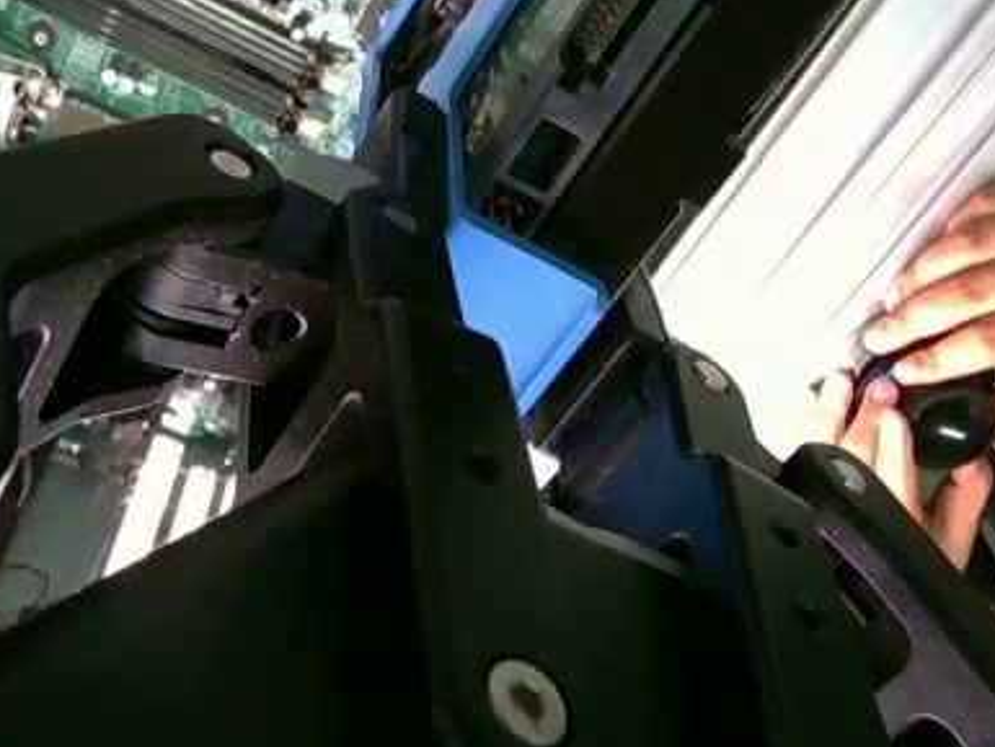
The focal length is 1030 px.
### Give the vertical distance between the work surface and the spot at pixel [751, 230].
0.000 meters

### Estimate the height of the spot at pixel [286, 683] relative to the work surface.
0.367 meters

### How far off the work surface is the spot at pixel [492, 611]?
0.362 meters

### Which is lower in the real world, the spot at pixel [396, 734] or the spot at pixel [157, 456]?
the spot at pixel [157, 456]

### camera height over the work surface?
0.410 meters

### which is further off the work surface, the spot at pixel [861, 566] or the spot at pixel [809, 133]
the spot at pixel [861, 566]

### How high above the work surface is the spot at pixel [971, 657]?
0.345 meters

